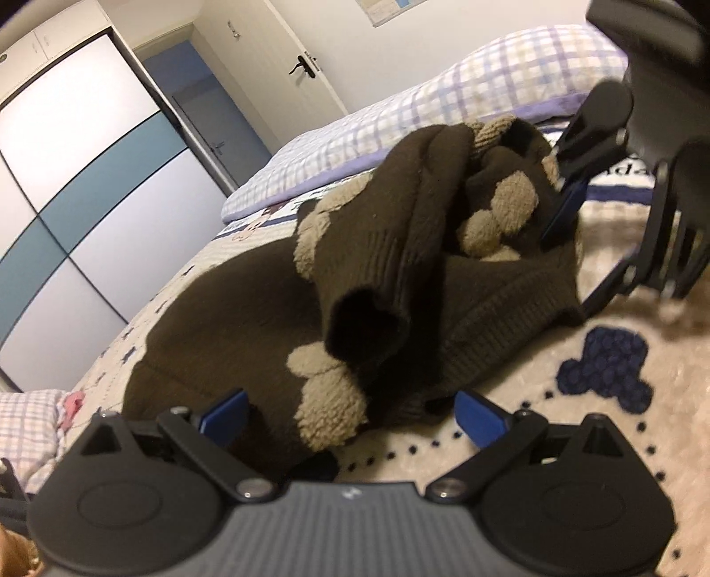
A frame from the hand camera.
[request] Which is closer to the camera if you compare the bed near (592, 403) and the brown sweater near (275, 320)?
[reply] Going with the bed.
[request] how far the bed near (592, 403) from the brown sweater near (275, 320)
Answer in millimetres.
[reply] Close to 187 millimetres.
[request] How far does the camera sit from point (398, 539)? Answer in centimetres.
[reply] Depth: 4.4 centimetres.
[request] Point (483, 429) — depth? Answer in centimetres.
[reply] Roughly 11.3 centimetres.
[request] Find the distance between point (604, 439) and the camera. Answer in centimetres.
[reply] It's roughly 7.2 centimetres from the lens.
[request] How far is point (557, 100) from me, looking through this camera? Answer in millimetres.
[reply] Point (557, 100) sits about 343 millimetres away.
